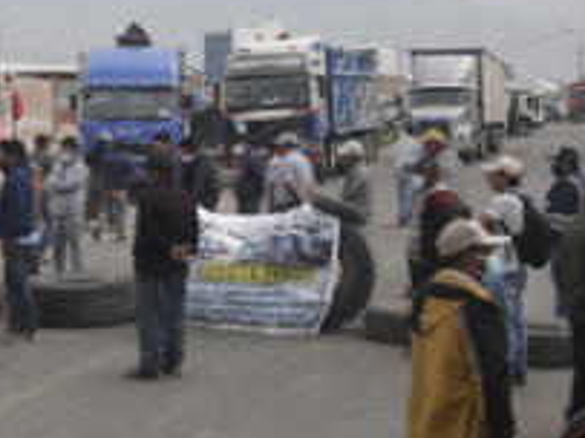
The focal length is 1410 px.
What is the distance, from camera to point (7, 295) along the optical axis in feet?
44.4

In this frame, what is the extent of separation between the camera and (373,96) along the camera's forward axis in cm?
4728

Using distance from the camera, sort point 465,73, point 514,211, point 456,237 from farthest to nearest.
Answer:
point 465,73, point 514,211, point 456,237

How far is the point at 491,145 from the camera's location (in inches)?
2141

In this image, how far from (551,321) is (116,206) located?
11.6 meters

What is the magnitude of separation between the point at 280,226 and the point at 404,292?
2335mm

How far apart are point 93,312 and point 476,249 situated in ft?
27.8

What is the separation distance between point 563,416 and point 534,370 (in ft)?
5.94

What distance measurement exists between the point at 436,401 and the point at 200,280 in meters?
8.54

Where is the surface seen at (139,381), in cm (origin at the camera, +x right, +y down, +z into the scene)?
(-117, 126, 1079)

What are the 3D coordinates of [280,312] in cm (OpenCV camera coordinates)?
(-12, 89, 1342)

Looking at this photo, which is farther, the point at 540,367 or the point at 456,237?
the point at 540,367

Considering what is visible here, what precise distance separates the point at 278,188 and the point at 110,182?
655cm

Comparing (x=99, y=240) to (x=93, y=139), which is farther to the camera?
(x=93, y=139)

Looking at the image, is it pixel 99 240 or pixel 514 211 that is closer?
pixel 514 211

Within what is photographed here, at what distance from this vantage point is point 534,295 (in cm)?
1688

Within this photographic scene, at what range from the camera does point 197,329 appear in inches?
531

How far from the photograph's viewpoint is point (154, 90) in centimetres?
3190

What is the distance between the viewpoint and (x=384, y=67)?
60916 mm

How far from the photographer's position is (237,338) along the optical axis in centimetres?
1311

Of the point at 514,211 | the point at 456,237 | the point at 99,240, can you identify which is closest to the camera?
the point at 456,237

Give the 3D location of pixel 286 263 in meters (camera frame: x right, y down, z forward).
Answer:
(-0.06, 0.43, 13.51)

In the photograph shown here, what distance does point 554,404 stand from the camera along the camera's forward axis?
1035 centimetres
